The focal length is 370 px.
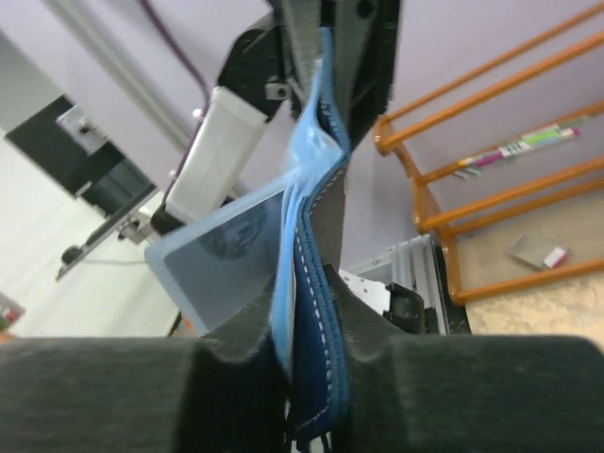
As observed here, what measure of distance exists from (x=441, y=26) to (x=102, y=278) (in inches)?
110.78

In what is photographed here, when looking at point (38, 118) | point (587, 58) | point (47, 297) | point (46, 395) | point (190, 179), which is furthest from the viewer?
point (47, 297)

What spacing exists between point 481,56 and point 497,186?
8.01 inches

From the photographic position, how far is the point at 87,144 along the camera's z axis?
103.8 cm

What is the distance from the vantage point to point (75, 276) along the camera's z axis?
8.317ft

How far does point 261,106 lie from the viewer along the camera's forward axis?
1.034ft

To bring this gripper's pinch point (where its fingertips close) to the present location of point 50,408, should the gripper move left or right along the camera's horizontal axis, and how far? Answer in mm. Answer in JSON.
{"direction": "left", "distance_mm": 21}

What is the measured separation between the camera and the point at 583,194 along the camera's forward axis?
2.028 ft

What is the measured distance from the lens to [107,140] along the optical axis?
1064 millimetres

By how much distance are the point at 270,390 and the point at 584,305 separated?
0.584 m

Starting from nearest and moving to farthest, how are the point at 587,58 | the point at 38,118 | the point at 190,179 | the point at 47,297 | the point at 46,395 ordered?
1. the point at 46,395
2. the point at 190,179
3. the point at 587,58
4. the point at 38,118
5. the point at 47,297

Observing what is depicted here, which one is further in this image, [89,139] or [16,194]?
[16,194]

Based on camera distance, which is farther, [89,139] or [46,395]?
[89,139]

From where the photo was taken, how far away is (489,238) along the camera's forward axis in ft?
2.226

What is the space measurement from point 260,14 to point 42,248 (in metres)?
2.549

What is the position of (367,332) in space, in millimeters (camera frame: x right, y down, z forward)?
(13, 22, 81)

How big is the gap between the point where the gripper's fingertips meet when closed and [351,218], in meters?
0.645

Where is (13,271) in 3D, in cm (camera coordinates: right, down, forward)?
(-181.2, 24.5, 224.9)

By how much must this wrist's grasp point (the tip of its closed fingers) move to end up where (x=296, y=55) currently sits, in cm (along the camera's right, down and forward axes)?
(-0.4, -10.2, 3.0)

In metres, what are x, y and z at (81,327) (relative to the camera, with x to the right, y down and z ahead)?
(-1.513, 0.644, 2.446)

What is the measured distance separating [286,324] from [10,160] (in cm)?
311.8

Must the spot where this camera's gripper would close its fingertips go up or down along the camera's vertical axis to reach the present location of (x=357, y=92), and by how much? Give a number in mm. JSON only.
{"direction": "up", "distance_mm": 91}

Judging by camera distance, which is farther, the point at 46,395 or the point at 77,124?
the point at 77,124

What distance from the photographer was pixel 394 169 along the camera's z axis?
2.289 feet

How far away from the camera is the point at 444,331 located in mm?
601

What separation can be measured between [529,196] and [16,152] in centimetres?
304.3

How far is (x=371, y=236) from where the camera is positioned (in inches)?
31.89
